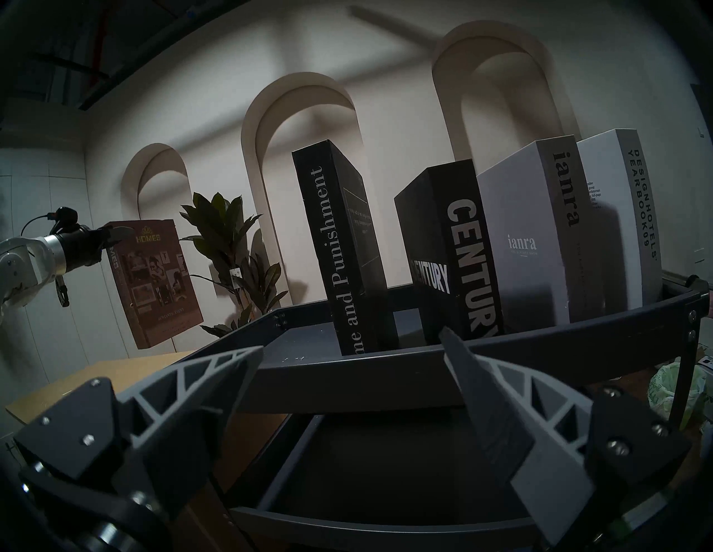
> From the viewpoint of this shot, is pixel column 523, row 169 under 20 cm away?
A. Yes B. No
B
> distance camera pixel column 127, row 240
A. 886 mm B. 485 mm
B
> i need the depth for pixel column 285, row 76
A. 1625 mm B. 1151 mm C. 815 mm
A
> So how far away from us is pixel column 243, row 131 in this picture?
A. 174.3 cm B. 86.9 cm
A
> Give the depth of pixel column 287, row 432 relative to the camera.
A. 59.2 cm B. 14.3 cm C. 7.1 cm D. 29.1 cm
A
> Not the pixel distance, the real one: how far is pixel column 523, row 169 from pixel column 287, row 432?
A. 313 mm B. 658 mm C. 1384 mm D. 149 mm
B
